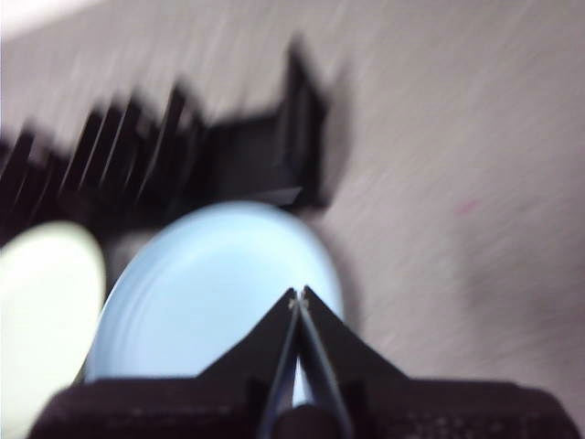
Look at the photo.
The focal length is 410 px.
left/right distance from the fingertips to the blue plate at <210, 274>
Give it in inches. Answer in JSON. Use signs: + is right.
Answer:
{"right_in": -2.9}
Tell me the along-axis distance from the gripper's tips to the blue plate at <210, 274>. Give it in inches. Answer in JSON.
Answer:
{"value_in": 7.4}
